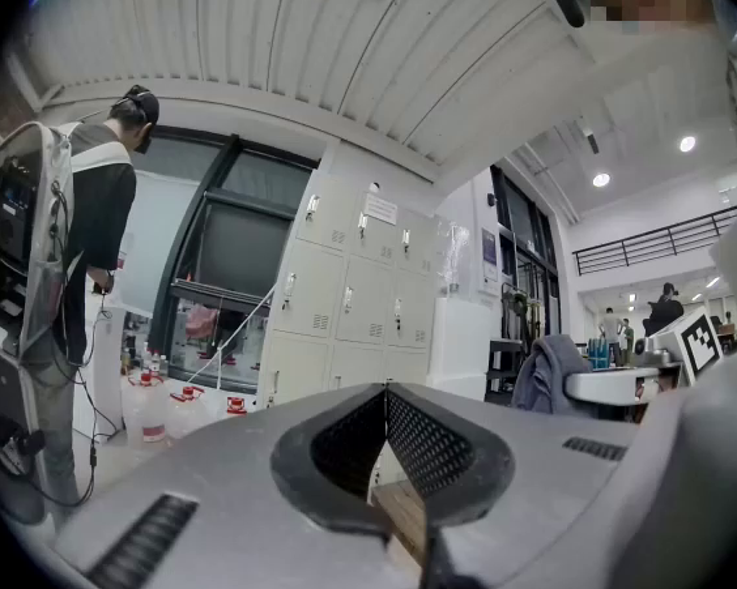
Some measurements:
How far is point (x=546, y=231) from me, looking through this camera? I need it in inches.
Around 154.3 inches.
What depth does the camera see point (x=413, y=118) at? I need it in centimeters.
Around 141.9 centimeters.
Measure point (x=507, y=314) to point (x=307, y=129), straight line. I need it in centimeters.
Around 308.7 centimeters.
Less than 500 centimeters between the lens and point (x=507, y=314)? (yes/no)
Yes.
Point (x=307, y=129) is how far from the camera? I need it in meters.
Around 1.479 meters.
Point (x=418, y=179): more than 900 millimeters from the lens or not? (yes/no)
Yes.
